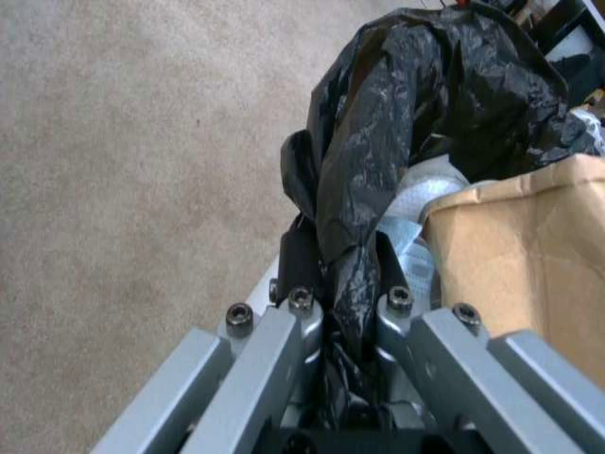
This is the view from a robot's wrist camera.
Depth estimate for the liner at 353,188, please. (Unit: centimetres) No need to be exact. 10 centimetres
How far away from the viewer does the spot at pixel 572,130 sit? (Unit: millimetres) 157 millimetres
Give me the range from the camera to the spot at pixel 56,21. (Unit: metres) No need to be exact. 0.53 metres
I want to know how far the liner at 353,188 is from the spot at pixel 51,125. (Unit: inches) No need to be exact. 22 inches
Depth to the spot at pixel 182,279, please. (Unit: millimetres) 494 millimetres
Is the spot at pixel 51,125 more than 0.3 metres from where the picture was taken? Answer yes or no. Yes
